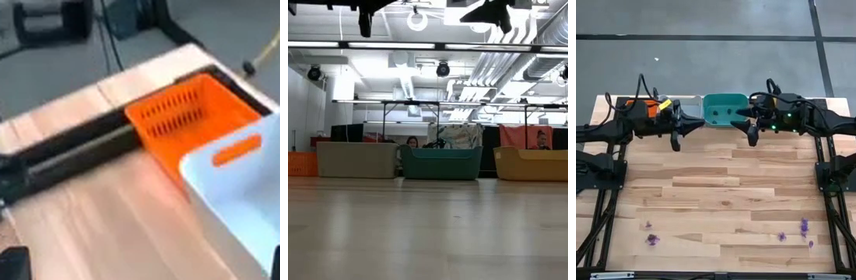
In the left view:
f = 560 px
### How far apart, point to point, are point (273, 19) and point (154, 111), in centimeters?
216.2

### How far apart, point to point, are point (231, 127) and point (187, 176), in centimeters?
16.2

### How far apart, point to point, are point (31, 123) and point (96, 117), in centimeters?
10.7

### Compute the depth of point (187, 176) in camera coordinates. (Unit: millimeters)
513

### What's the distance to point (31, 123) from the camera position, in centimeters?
77.4

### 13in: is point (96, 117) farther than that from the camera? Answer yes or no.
Yes.

